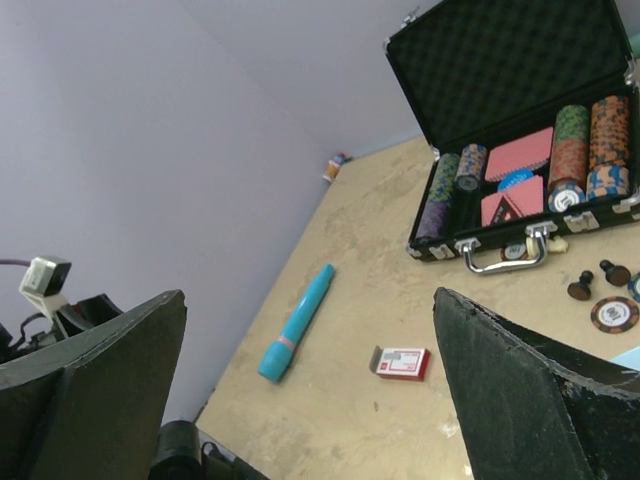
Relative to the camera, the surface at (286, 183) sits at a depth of 1.098 m.
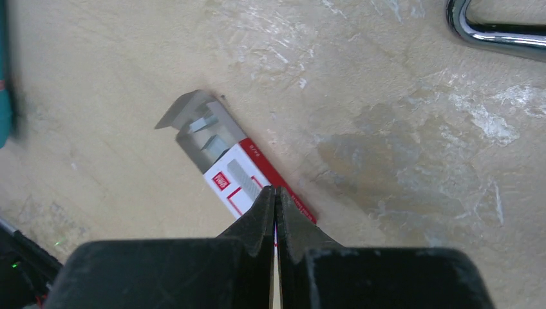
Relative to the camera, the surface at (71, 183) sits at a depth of 0.262 m.
